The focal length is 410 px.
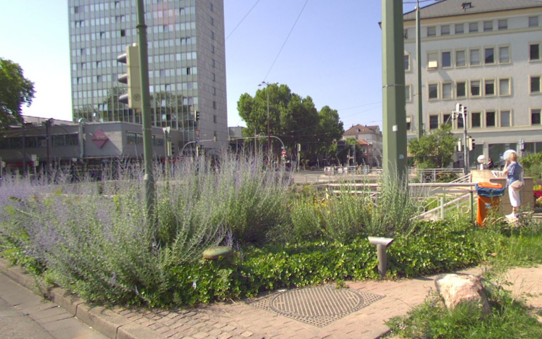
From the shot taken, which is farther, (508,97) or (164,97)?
(164,97)

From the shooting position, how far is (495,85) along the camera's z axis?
45438 mm

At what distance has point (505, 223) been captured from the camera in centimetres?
677

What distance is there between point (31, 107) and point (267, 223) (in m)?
73.7

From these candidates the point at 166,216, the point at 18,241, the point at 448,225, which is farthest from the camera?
the point at 448,225

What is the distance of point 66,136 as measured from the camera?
219 feet

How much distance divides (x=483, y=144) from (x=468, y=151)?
20.4 m

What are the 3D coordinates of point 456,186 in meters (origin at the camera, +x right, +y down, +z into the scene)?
(3.80, 0.33, 7.99)

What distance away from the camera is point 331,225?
6239 millimetres

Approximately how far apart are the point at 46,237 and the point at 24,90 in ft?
238

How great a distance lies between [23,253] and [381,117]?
6.40 meters

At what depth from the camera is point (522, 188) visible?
916cm

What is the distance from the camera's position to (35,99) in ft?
227

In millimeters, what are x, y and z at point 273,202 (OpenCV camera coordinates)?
(54, 492, 6197)

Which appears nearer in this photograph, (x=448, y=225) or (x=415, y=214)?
(x=415, y=214)

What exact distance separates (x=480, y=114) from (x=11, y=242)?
4931 centimetres

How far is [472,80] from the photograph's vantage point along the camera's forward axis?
46.3 meters

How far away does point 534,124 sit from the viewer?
4438 centimetres

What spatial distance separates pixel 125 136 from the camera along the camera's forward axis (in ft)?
214

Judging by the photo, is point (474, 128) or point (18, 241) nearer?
point (18, 241)

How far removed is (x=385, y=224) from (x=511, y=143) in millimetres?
47628

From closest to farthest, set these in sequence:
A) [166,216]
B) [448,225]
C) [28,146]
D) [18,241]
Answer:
[166,216] → [18,241] → [448,225] → [28,146]

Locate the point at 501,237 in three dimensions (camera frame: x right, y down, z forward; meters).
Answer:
(3.58, 1.03, 5.99)
